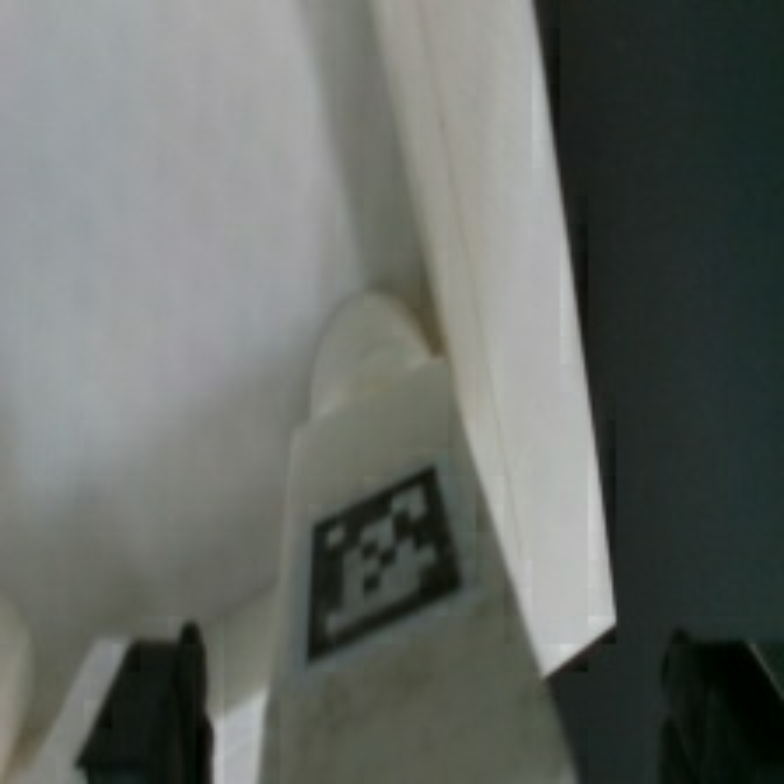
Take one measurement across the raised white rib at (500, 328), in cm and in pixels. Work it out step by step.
Actual size ≈ 2.9 cm
Opposite edges: (446, 340), (577, 313)
Size in pixels = √((577 − 446)² + (340 − 313)²) = 134 px
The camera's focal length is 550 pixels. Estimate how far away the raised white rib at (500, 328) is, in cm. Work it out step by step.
Distance from the camera = focal length × actual size / size in pixels = 550 × 2.9 / 134 = 11.9 cm
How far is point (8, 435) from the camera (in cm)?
13.4
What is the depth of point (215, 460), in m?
0.142
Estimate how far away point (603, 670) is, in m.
0.176
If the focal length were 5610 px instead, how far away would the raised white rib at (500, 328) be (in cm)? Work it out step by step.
Distance from the camera = focal length × actual size / size in pixels = 5610 × 2.9 / 134 = 121.4 cm
